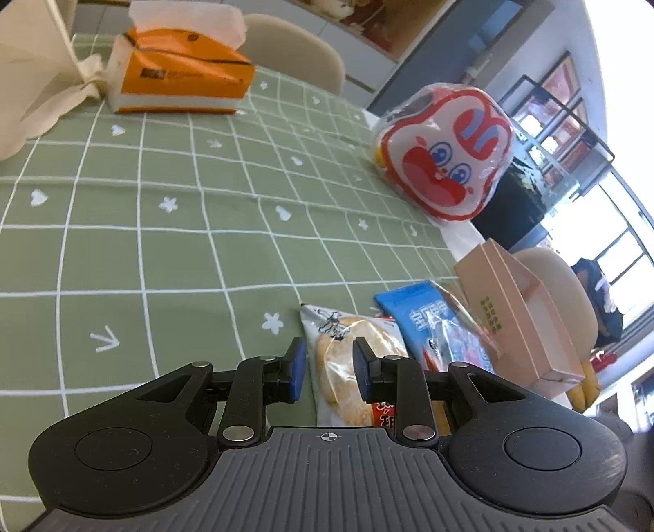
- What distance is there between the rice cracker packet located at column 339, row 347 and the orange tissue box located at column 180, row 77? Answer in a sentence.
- My estimate is 28.2 centimeters.
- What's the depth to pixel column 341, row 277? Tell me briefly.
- Somewhere near 24.9 centimeters.
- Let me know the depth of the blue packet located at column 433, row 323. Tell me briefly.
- Looks like 25.5 centimeters.
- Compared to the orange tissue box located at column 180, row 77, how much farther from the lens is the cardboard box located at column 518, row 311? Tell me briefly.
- Approximately 6.5 centimeters.
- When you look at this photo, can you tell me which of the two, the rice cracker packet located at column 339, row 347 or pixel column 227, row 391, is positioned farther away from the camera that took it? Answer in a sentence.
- That would be the rice cracker packet located at column 339, row 347.
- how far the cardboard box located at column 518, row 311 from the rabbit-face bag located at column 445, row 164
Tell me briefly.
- About 23.6 centimeters apart.
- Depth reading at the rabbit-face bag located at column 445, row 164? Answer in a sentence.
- It's about 40.8 centimeters away.
